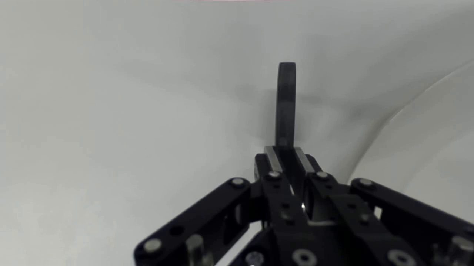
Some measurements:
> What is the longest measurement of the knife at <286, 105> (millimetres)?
53 millimetres.
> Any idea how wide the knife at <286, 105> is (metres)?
0.012 metres.
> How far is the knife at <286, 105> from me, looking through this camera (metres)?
0.160 metres.
